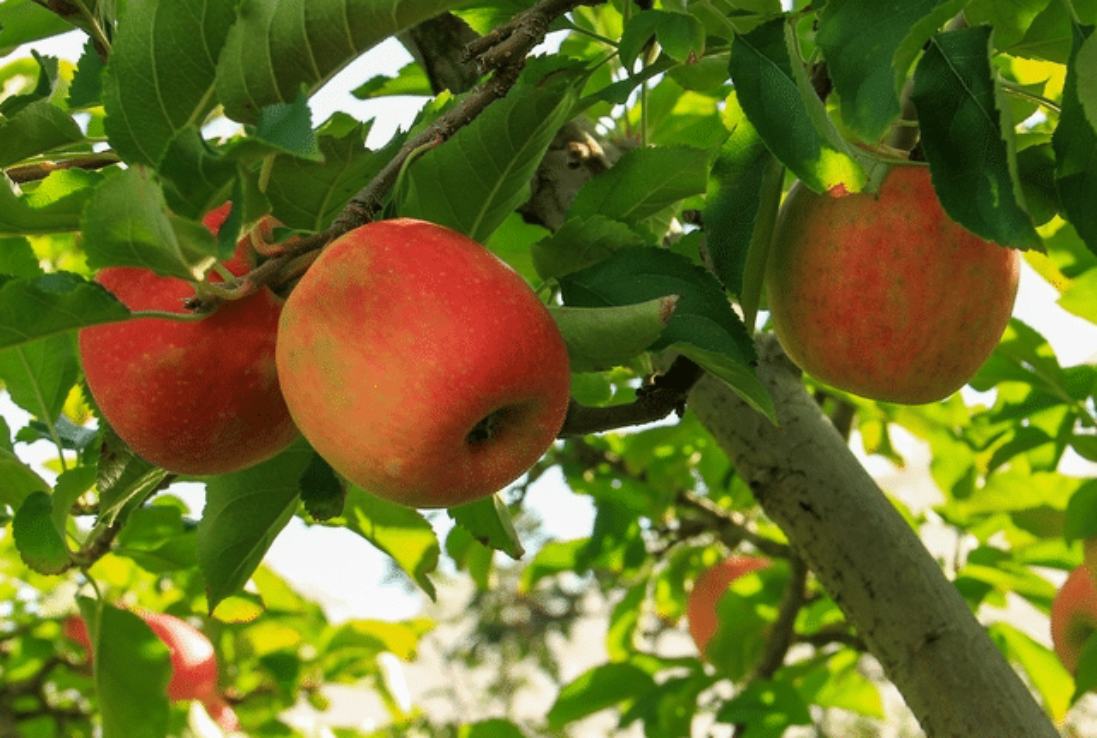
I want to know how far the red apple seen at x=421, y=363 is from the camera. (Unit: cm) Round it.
Roughly 46 cm.
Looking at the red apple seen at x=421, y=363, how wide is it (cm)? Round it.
Roughly 8 cm.
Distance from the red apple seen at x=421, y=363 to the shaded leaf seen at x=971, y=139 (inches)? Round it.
Roughly 6 in.
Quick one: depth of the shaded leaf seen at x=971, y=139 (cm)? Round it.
Roughly 47 cm.
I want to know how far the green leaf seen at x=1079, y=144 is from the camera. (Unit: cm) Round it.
Roughly 46 cm.
